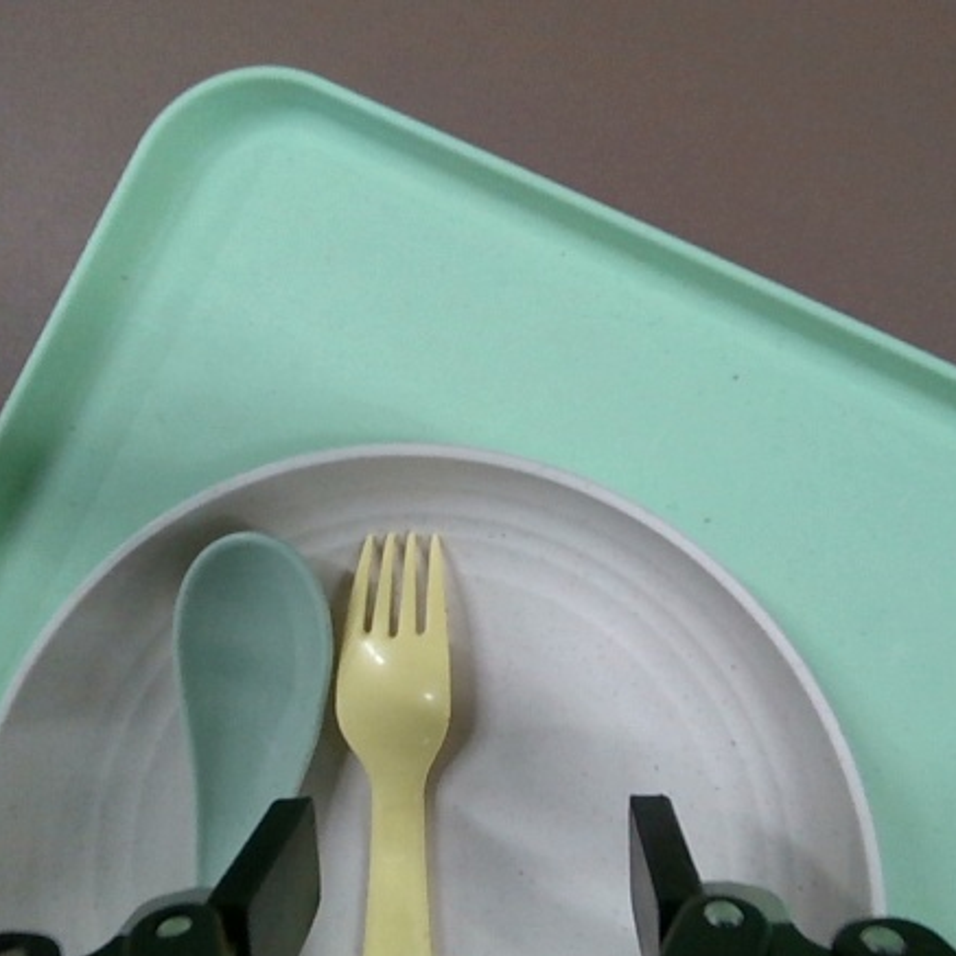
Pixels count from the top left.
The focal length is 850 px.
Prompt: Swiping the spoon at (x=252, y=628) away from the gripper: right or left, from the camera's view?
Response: Left.

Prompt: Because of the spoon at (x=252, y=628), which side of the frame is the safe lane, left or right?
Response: Right.

